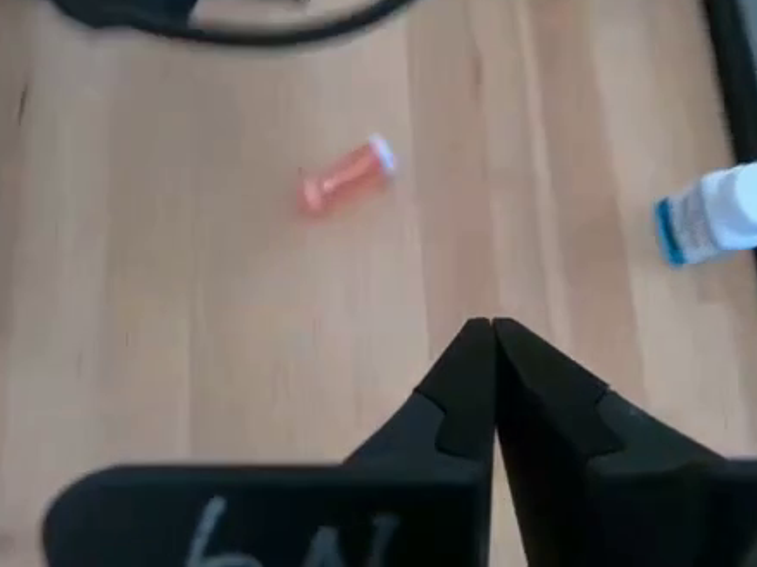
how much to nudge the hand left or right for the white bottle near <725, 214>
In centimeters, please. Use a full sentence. To line the gripper up with the white bottle near <725, 214>, it needs to move 15.9 centimeters to the right.
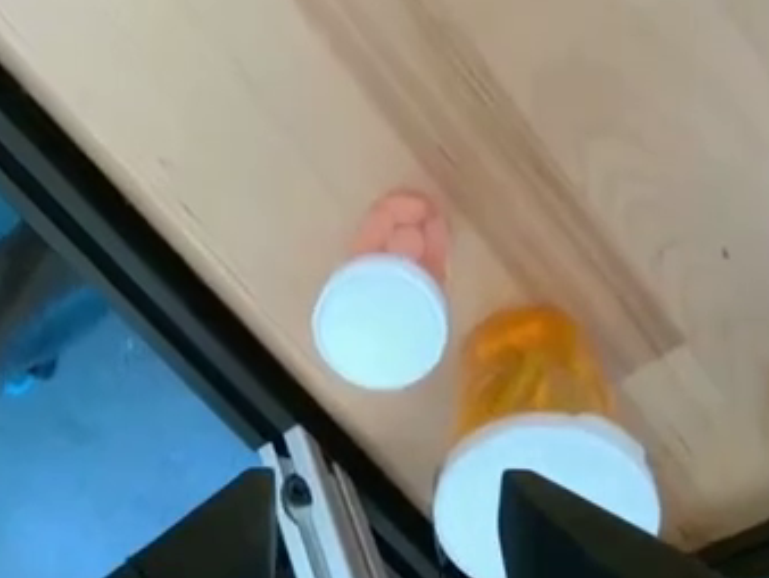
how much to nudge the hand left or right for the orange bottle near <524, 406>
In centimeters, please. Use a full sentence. To line the gripper up with the orange bottle near <524, 406>, it needs to move 2.9 centimeters to the right.
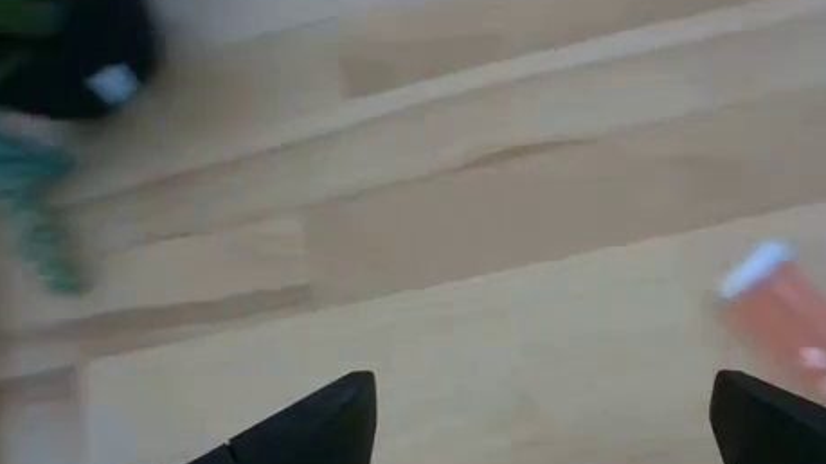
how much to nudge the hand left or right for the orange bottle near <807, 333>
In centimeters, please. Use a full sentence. To line the gripper up with the orange bottle near <807, 333>, it needs to move 10.6 centimeters to the right.
